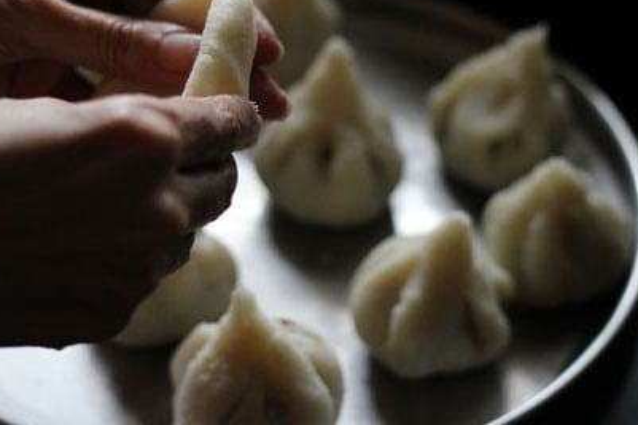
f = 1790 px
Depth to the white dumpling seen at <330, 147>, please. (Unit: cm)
about 59.9 cm
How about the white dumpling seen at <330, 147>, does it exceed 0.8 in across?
yes
